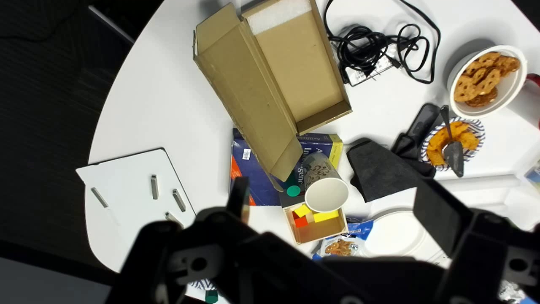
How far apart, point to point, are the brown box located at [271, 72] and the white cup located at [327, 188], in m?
0.251 m.
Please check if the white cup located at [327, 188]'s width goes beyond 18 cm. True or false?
False.
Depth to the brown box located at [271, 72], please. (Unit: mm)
607 mm.
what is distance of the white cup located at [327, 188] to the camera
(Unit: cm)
59.7 cm.
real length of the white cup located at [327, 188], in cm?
12.0 cm.
